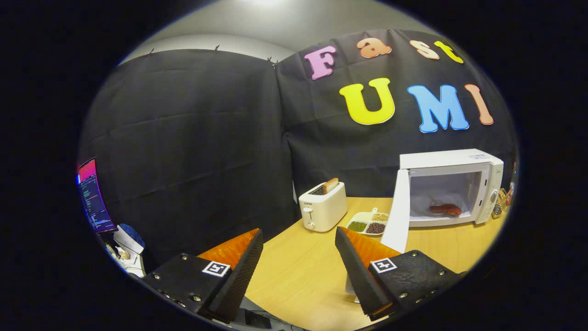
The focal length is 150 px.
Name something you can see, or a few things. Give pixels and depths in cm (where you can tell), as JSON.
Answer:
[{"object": "bench", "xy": [303, 276], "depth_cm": 30.6}, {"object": "microwave", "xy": [453, 184]}]

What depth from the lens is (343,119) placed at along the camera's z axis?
78.6 cm

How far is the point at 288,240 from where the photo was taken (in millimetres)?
498

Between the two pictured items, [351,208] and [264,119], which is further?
[264,119]

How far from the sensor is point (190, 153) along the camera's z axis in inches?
22.07

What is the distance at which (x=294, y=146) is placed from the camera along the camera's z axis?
3.207 feet

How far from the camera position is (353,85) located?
27.45 inches

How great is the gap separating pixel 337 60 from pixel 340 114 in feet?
1.517

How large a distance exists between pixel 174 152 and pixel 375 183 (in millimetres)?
1019

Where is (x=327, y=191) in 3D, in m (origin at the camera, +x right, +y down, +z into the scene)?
(0.106, 0.082, 0.528)

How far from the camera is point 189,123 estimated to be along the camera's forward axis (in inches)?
21.42

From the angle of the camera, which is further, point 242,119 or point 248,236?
point 242,119

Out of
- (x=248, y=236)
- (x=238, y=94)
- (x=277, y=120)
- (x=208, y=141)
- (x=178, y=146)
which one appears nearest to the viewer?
(x=248, y=236)

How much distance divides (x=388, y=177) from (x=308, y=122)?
60.7 centimetres

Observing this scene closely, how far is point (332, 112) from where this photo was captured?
0.814 m

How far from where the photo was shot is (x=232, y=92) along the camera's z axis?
691 mm

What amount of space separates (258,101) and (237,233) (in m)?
0.889

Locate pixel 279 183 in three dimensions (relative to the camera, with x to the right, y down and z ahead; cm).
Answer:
(-11.5, 8.2, 91.9)
